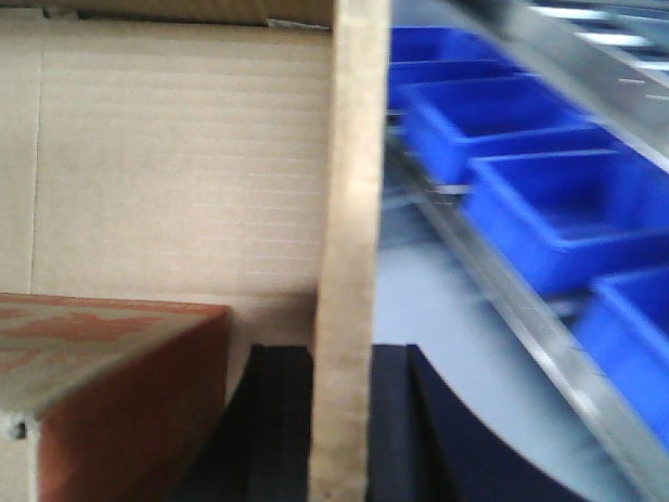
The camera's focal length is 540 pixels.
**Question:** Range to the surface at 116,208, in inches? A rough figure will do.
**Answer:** It's 10 in away.

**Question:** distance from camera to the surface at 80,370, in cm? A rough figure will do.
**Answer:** Roughly 12 cm from the viewpoint.

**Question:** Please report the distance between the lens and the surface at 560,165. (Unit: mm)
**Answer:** The depth is 1081 mm.

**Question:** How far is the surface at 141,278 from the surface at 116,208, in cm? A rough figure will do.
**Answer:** My estimate is 4 cm.

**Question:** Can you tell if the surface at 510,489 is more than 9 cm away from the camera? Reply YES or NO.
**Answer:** NO

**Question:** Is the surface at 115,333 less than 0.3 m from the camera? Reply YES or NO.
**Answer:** YES

